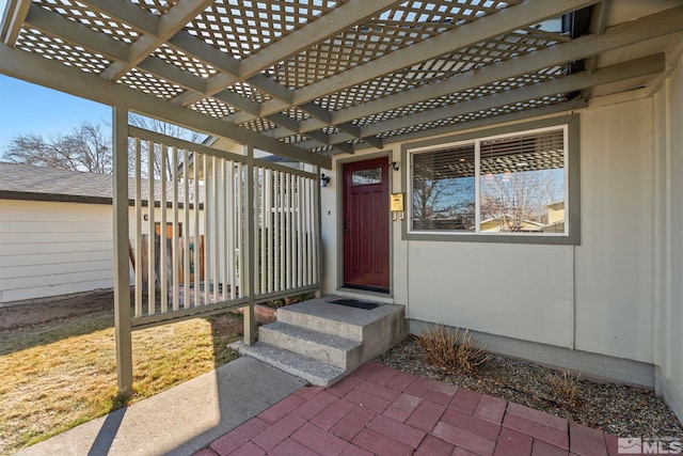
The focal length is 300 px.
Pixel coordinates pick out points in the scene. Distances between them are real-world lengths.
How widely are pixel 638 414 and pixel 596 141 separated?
2422 millimetres

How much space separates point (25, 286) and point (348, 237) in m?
6.51

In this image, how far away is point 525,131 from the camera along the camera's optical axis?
337 centimetres

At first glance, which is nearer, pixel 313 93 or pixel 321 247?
pixel 313 93

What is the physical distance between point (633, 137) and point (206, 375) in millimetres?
4710

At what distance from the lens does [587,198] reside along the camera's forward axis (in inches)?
119

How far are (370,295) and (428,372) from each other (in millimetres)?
1532

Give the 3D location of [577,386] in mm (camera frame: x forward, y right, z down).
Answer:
(2859, 2237, 1495)

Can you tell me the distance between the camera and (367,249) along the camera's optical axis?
186 inches

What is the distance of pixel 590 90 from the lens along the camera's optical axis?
9.20 feet

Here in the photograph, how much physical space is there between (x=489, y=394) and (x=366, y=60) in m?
3.07

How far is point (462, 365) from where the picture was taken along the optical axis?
316cm

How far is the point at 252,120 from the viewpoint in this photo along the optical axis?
3289 mm

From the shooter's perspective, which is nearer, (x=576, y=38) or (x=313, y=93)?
(x=576, y=38)

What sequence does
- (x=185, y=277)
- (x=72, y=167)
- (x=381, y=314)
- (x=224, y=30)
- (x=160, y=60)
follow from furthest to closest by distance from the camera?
(x=72, y=167) → (x=381, y=314) → (x=185, y=277) → (x=160, y=60) → (x=224, y=30)

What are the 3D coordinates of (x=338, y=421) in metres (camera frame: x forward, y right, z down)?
(2.34, -0.02, 1.50)

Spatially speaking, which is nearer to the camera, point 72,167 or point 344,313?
point 344,313

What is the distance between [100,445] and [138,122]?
14.3m

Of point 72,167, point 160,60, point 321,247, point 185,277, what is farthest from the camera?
point 72,167

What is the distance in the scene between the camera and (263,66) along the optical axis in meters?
2.25

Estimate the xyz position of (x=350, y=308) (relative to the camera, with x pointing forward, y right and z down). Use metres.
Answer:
(4.04, 0.12, 1.07)

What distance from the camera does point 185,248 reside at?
3.18m

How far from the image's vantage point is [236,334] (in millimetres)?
4164
